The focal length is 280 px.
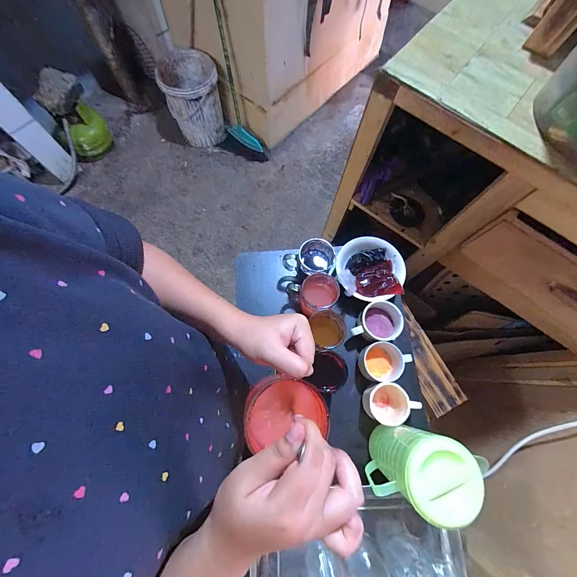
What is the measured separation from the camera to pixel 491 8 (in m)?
0.555

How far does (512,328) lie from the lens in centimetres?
79.8

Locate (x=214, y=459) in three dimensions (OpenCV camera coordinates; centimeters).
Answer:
(-8.4, 19.4, 31.6)

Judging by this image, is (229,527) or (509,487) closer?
(229,527)

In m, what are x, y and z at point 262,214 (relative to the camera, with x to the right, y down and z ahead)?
(-0.141, -0.402, 1.505)

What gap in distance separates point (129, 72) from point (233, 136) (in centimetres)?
60.3

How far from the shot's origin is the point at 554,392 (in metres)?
0.719

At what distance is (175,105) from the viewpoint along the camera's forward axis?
4.464 ft

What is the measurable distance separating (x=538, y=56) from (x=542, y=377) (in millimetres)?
762

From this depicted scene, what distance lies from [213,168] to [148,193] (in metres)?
0.372

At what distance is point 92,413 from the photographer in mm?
196

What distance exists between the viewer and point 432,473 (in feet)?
1.301

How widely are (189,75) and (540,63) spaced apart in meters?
1.409

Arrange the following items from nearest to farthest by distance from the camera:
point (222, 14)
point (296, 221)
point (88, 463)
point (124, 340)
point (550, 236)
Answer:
point (88, 463), point (124, 340), point (550, 236), point (222, 14), point (296, 221)

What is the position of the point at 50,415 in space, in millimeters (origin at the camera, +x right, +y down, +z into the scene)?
(-150, 80, 175)

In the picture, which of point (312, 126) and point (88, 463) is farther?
point (312, 126)

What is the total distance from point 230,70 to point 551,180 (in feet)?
4.308

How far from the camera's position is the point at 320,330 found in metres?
0.574

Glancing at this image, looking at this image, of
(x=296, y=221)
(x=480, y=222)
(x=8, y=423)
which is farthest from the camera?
(x=296, y=221)

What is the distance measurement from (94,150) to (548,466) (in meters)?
2.098

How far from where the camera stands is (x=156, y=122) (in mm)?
1561

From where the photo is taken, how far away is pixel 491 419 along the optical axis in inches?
33.69

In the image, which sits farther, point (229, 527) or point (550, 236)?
point (550, 236)
